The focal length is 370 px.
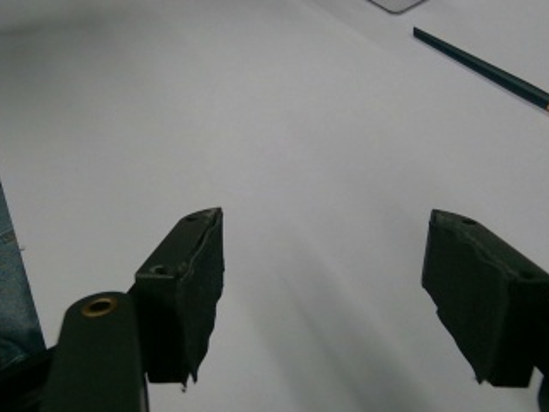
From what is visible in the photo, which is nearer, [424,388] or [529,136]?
[424,388]

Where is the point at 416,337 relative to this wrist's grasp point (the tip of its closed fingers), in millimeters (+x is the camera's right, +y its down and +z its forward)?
(48, 50, 45)

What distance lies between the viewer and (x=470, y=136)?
21.1cm

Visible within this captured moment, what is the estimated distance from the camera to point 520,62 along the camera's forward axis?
0.237 metres

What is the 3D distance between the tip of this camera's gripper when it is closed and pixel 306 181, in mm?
102

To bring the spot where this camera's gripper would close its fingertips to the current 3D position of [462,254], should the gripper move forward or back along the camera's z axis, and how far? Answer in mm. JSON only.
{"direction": "back", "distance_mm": 30}

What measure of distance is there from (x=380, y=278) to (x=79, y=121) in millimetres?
236

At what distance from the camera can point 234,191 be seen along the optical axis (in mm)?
216

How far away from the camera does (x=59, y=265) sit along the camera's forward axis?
0.207 m

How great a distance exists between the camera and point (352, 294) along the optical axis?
6.78 inches

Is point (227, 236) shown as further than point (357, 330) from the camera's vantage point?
Yes

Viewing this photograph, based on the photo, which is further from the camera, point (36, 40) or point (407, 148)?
point (36, 40)

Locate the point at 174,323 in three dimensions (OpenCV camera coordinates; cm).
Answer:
(-1.8, 2.2, 6.9)

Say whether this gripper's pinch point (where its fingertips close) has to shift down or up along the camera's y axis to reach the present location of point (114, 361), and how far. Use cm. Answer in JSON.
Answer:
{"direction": "down", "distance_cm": 1.6}

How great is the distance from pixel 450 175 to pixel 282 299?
11.2cm

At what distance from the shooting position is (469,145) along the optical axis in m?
0.207

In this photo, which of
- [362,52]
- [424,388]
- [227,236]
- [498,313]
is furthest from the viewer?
[362,52]

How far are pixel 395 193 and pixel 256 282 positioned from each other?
0.286 ft

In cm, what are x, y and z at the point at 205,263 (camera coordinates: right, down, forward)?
(-1.5, 1.3, 8.2)

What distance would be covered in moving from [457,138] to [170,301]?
19.8 cm

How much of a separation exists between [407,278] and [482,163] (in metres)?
0.082

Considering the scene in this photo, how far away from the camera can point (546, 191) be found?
0.605 ft

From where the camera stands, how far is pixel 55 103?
29.0cm

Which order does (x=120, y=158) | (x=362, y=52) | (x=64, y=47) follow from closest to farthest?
(x=120, y=158) < (x=362, y=52) < (x=64, y=47)

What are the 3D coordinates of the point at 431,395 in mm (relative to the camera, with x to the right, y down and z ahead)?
(62, 75, 144)

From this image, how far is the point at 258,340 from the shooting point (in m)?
0.167

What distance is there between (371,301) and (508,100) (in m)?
0.155
